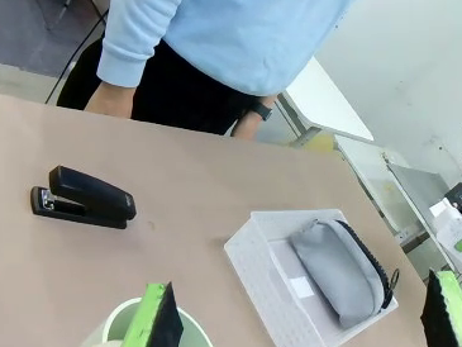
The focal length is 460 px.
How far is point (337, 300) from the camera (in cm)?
71.9
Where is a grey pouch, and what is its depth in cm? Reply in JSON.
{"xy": [338, 262], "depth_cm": 74.2}
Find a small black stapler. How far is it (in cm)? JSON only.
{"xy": [77, 198], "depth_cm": 44.8}
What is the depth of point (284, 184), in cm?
90.8
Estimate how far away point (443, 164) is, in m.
3.23
